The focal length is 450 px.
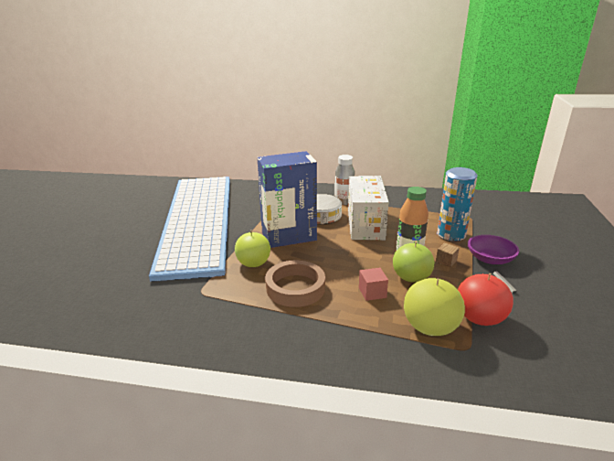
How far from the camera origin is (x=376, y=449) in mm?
290

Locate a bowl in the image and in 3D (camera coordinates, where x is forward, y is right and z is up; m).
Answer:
(492, 249), at (0.838, 0.340, -0.034)

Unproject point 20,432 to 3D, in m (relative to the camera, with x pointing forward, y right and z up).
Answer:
(0.351, -0.234, -0.165)

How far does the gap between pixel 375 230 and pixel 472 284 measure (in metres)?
0.260

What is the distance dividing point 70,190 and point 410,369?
3.143 feet

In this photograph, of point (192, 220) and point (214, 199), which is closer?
point (192, 220)

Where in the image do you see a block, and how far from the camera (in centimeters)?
[447,254], 79.0 centimeters

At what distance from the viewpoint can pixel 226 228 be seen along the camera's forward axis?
902mm

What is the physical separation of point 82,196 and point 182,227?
370 mm

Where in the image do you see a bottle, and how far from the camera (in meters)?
[413, 218], 0.760 meters

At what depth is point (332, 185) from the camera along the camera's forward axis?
44.32 inches

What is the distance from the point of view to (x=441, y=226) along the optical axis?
0.870m

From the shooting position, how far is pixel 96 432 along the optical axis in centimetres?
33.3

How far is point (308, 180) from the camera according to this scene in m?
0.814

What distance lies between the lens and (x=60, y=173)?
1228 mm

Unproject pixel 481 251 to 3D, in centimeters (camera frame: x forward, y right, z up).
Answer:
(83.2, 31.8, -3.9)

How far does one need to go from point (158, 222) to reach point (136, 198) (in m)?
0.156

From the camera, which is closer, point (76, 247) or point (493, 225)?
point (76, 247)

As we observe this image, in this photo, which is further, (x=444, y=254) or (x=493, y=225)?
(x=493, y=225)

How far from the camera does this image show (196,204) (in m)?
0.993
